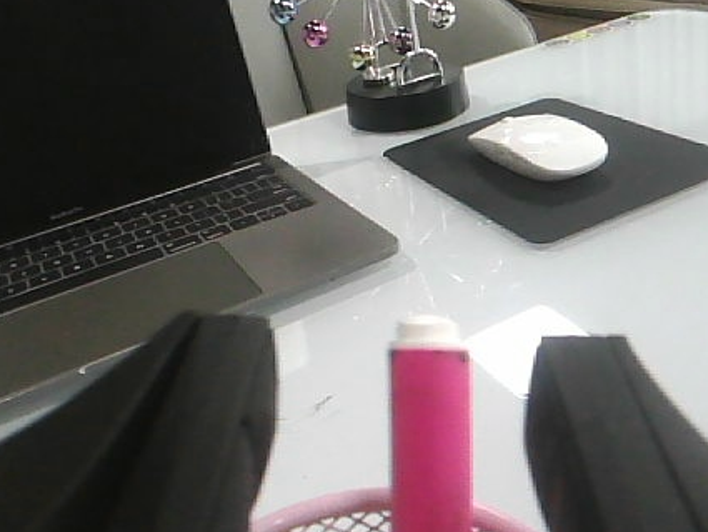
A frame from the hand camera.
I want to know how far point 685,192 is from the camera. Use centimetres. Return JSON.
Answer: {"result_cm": 48.0}
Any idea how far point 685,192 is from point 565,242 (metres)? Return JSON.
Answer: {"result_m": 0.090}
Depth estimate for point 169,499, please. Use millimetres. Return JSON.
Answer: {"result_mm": 84}
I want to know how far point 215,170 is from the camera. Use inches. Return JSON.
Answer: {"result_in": 24.5}
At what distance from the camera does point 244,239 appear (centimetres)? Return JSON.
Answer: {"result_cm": 51.1}
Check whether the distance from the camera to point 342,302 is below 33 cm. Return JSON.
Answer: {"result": false}
